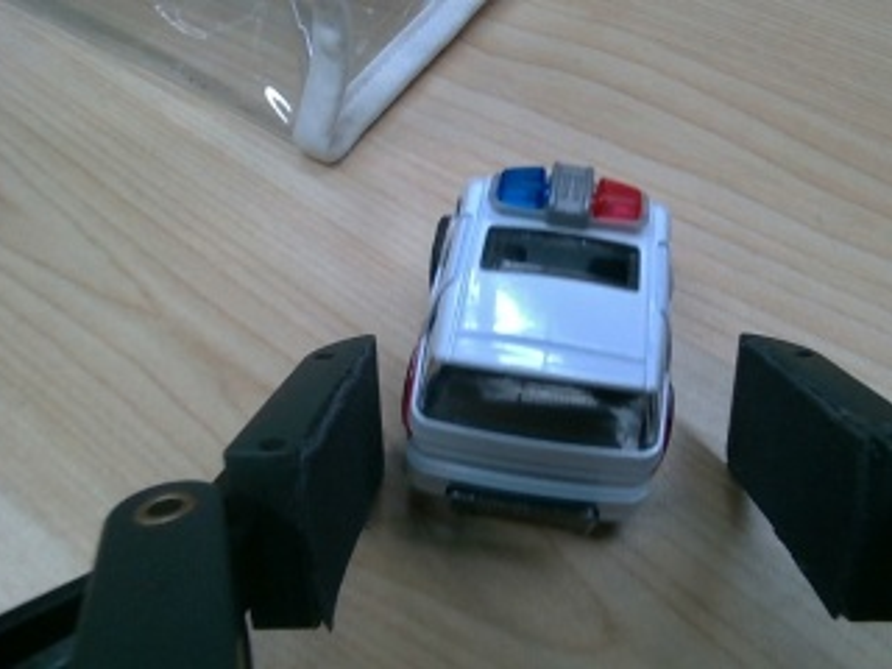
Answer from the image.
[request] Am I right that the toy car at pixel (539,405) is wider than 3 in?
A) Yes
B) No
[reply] B
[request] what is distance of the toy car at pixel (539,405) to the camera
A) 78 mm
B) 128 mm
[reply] A
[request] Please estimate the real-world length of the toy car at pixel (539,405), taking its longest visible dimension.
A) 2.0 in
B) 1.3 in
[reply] A
